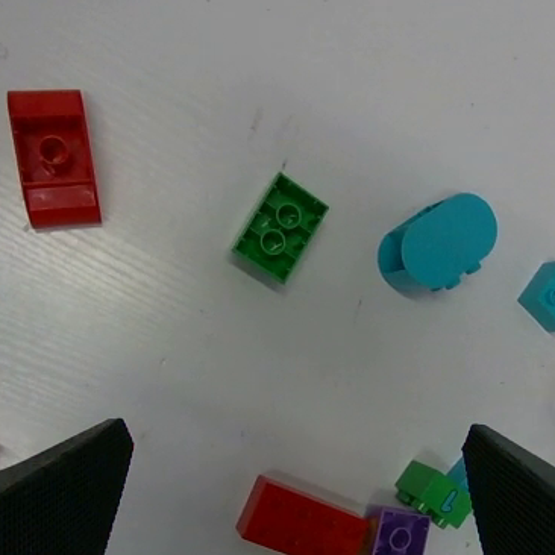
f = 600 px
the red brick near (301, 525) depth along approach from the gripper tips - 5 cm
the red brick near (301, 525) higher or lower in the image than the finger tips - lower
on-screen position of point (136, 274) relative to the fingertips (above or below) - above
